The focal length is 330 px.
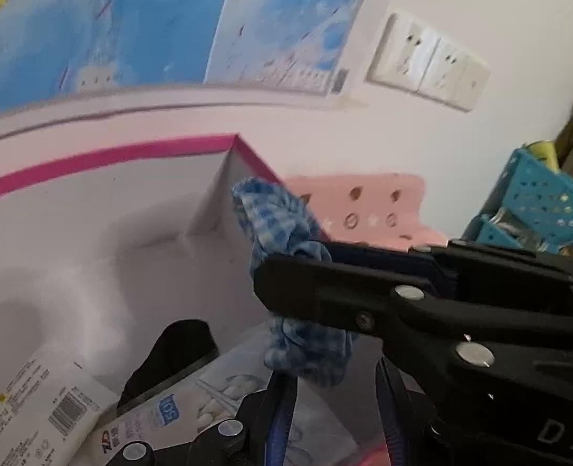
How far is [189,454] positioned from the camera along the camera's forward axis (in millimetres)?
61

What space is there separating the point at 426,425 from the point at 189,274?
240mm

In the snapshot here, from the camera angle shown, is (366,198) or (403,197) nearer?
(366,198)

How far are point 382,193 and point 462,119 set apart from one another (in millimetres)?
210

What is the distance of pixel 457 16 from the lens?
30.3 centimetres

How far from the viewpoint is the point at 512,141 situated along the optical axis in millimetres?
603

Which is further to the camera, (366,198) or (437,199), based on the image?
(437,199)

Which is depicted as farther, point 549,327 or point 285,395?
point 285,395

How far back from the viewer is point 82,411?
0.147 meters

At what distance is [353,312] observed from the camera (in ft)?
0.249

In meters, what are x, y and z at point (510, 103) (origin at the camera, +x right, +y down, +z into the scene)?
(0.420, -0.278, 0.493)

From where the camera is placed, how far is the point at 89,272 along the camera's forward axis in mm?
245

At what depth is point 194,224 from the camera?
298 mm

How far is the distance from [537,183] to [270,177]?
28.90 inches

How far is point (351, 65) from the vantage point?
0.994ft

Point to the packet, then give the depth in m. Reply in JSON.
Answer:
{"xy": [209, 402], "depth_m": 0.145}

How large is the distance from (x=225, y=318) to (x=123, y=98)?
7.63 inches

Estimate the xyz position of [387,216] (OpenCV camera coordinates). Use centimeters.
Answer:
(13.9, -2.5, 44.0)
